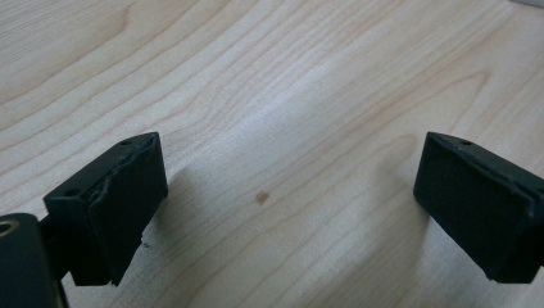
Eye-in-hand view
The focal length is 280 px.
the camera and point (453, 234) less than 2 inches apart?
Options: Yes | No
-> No
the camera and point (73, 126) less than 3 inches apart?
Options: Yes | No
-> No
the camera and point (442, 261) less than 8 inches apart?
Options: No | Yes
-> Yes
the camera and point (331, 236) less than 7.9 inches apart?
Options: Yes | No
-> Yes
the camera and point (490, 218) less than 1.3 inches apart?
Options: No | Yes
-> No
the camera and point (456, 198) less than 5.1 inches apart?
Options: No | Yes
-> Yes
